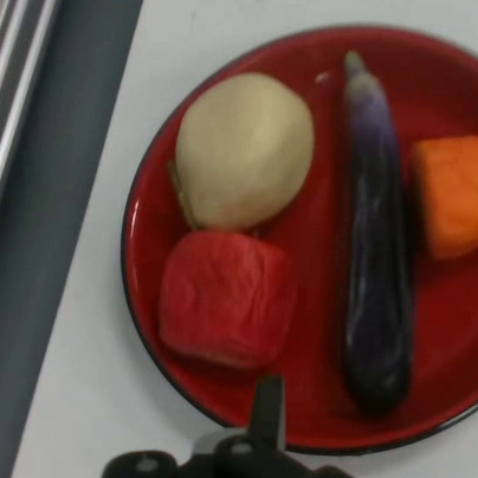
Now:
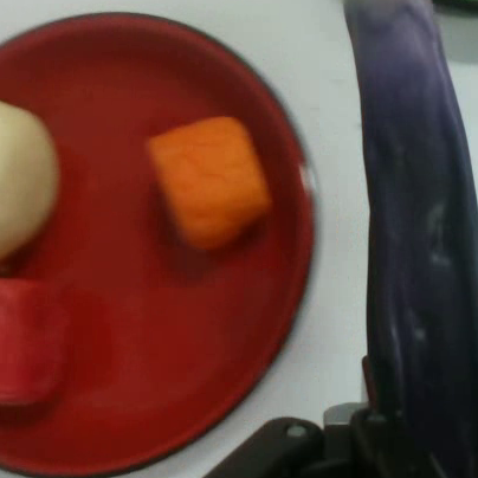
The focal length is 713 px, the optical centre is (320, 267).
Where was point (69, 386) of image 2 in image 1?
[280, 359]
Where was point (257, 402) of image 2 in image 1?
[460, 416]
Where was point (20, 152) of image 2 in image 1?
[296, 132]
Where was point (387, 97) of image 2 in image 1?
out of view
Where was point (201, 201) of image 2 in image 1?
[464, 207]
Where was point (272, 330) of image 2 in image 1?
out of view
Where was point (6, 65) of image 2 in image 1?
[286, 56]
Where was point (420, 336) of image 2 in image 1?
out of view
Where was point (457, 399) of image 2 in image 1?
out of view
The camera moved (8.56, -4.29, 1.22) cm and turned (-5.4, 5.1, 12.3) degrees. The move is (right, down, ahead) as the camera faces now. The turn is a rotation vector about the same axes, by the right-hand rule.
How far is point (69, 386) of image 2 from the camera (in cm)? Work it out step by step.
Same point in image 1: (280, 359)
Lens distortion: small
With the camera's turn undone = (280, 359) rotated by (5.4, -5.1, -12.3) degrees = (230, 305)
Parallax in x = 230 - 69 = 161 px
Pixels from centre = 230 - 320 = -90 px
Depth = (focal length · move right - pixels from centre · move ahead) / parallax = (713 · 8.56 - (-90) · 1.22) / 161 = (6103.28 - (-109.8)) / 161 = 6213.08 / 161 = 38.6 cm
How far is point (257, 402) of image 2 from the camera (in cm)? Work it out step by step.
Same point in image 1: (460, 416)
Lens distortion: small
With the camera's turn undone = (460, 416) rotated by (5.4, -5.1, -12.3) degrees = (415, 320)
Parallax in x = 415 - 257 = 158 px
Pixels from centre = 415 - 320 = 95 px
Depth = (focal length · move right - pixels from centre · move ahead) / parallax = (713 · 8.56 - 95 · 1.22) / 158 = (6103.28 - 115.9) / 158 = 5987.38 / 158 = 37.9 cm
